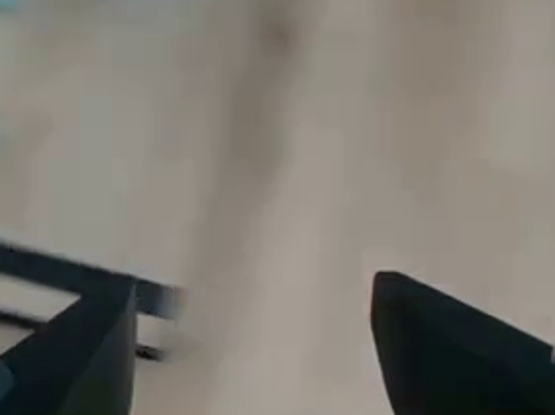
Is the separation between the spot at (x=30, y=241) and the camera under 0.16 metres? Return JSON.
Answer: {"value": false}
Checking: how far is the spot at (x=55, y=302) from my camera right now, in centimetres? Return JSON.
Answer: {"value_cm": 32.0}
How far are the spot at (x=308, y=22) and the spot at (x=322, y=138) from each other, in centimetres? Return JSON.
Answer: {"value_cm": 8.9}
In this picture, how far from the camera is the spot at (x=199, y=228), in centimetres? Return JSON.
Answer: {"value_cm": 39.3}
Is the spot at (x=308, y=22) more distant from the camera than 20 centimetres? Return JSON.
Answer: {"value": true}
